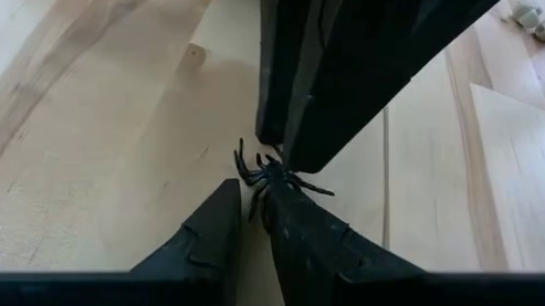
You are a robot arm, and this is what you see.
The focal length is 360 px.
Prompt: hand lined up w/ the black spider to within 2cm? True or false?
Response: True.

